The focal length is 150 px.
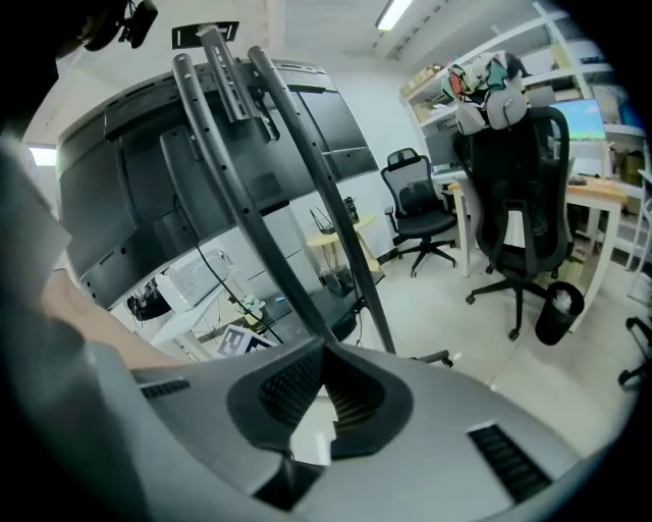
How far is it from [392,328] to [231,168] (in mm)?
1209

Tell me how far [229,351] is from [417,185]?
187.8 centimetres

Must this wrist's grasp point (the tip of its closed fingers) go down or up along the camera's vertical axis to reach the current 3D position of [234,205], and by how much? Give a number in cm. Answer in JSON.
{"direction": "up", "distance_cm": 15.0}

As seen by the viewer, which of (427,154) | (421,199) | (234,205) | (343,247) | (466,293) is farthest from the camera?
(427,154)

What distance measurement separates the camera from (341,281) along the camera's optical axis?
582mm

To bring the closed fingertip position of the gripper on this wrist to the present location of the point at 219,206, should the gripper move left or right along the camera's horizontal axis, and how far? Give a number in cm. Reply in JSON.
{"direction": "left", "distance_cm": 23.5}

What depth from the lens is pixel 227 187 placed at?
9.20 inches

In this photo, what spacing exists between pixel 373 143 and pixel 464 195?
48.68 inches

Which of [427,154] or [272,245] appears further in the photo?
[427,154]

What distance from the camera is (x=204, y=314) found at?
0.658 meters

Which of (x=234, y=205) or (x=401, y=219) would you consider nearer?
(x=234, y=205)

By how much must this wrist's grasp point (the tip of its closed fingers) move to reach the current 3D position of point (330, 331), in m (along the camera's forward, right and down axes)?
(0.280, 0.020, 0.141)

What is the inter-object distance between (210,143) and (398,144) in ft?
7.223

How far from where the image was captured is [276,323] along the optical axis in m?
0.567

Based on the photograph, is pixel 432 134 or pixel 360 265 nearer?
pixel 360 265

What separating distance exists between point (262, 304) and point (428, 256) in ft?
5.611

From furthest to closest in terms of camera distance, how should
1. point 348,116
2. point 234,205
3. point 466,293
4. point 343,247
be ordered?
point 466,293, point 348,116, point 343,247, point 234,205

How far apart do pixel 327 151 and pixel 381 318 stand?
63.9cm

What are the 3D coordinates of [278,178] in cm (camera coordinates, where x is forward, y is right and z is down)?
(37.0, -12.4, -21.2)

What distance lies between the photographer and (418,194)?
55.63 inches

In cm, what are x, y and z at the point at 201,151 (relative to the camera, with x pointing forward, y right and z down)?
(20.9, -23.8, -20.6)

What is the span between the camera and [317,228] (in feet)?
4.898

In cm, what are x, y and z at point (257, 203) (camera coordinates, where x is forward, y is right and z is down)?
(34.4, -16.6, -13.5)

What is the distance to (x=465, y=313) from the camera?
79.1 cm

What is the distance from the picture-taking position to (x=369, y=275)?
17.89 inches

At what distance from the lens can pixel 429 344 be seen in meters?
0.767

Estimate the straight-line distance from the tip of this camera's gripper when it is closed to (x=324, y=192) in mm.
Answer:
338
